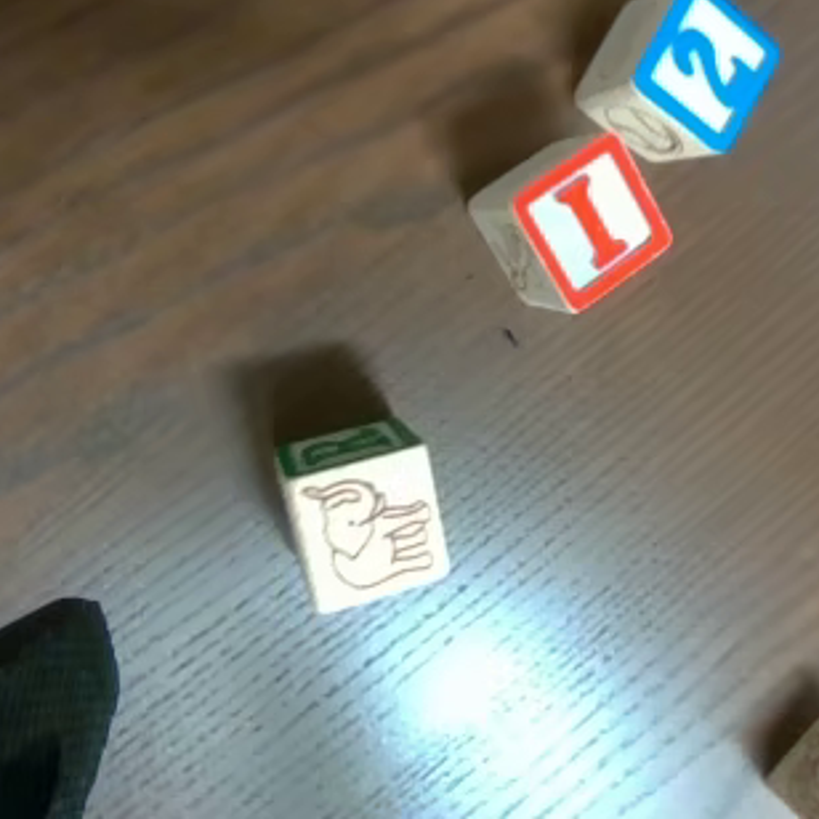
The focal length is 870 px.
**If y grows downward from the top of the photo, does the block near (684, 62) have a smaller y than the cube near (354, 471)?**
yes

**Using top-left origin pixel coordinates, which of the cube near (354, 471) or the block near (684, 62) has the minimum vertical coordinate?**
the block

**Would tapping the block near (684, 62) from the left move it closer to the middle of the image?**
no

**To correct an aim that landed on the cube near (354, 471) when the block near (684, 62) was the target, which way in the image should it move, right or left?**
right

